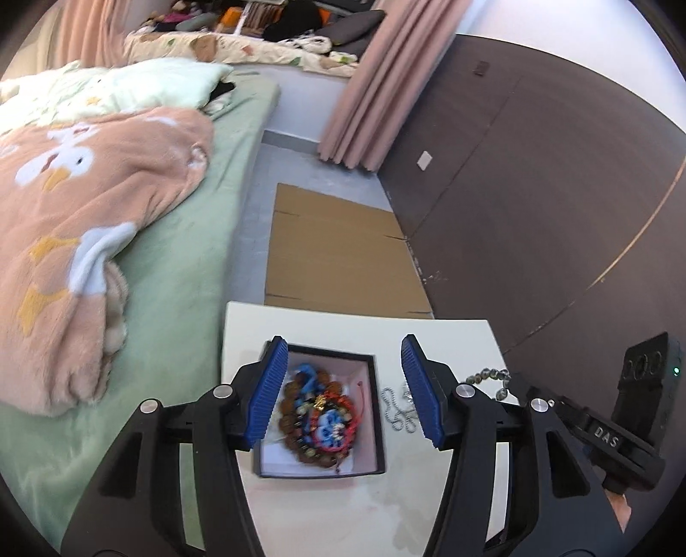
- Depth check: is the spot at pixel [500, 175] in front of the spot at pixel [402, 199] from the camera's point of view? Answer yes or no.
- Yes.
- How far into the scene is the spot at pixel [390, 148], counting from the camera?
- 164.3 centimetres.
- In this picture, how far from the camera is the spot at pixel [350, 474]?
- 16.7 centimetres.
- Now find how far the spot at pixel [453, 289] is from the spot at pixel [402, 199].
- 67.2 centimetres.
